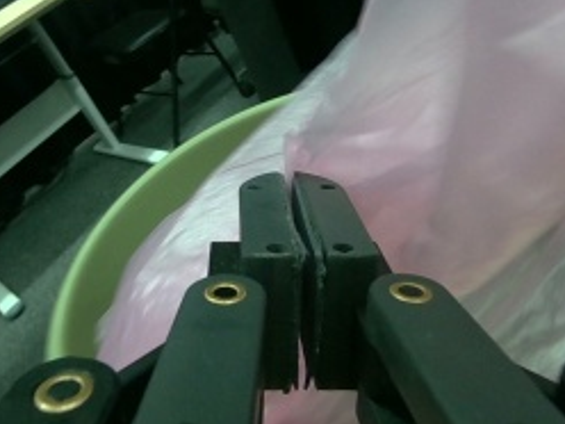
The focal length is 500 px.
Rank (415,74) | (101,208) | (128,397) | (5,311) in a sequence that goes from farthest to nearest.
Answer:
(101,208)
(5,311)
(415,74)
(128,397)

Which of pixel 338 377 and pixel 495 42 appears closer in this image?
pixel 338 377

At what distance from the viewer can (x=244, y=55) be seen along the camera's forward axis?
5.015ft

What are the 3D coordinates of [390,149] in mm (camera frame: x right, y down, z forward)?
(27, -16, 126)

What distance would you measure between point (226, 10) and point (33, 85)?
3.062ft

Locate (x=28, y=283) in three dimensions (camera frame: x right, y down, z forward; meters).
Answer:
(-0.878, 0.248, 1.647)

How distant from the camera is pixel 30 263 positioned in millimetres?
1727

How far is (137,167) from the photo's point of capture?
1.976m

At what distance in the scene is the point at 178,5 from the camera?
1866 mm

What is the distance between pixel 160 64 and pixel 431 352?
239.6 cm

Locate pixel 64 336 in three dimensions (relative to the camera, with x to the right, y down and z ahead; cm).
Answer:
(-9.1, 5.2, 20.1)

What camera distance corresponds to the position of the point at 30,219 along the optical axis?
1939 millimetres

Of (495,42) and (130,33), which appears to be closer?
(495,42)

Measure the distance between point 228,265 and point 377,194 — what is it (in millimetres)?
44

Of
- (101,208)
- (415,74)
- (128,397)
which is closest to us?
(128,397)

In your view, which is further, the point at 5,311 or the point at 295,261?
the point at 5,311

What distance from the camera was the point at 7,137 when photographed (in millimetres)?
1788

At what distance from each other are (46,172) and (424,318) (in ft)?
7.526

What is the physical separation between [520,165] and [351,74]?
0.165 ft

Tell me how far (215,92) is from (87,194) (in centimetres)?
71.4

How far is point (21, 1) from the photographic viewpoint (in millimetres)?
1497

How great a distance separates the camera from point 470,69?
0.138 meters

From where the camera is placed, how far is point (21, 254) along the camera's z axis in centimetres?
178.6
